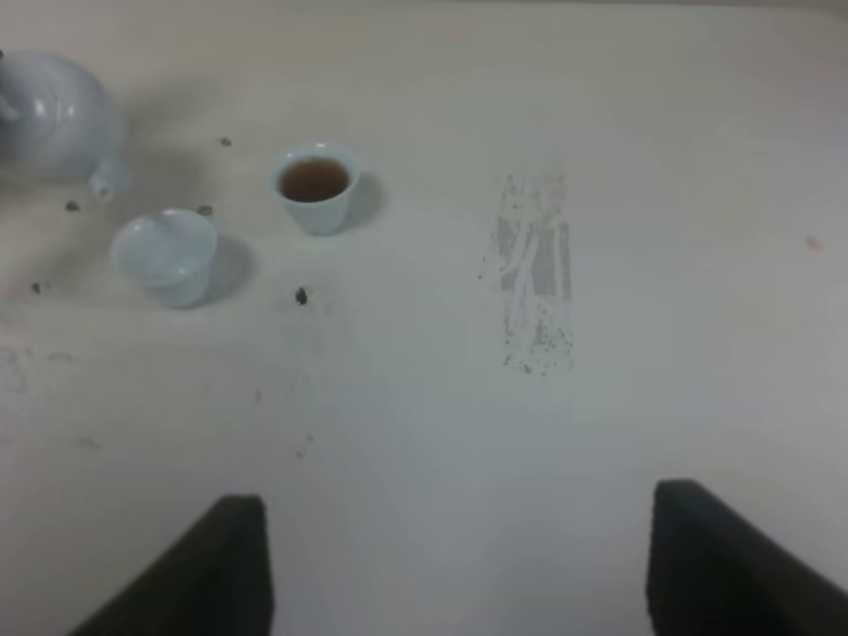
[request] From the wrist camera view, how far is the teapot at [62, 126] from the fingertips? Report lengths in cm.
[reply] 37.2
